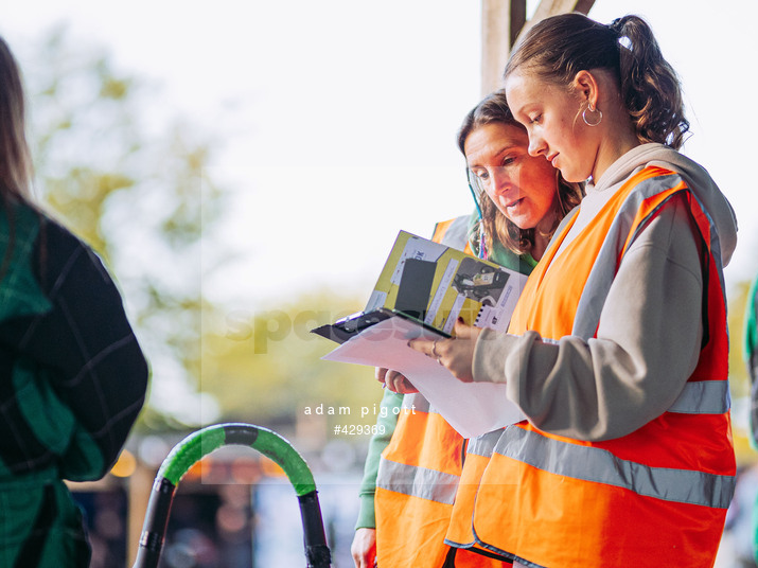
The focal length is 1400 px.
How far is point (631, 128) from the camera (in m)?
2.161
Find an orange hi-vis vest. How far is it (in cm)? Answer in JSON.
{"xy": [634, 472], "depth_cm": 195.5}
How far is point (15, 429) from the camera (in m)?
1.912
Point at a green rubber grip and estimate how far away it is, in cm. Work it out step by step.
Position in the image: (239, 438)
Opposite edges: (174, 446), (305, 461)
Span in pixels = sqrt((305 - 174)^2 + (461 - 446)^2) = 132 px
Real span: about 22.6 cm
Distance = focal length * real span / span in pixels = 1400 * 22.6 / 132 = 239.7 cm
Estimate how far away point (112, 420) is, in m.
1.998
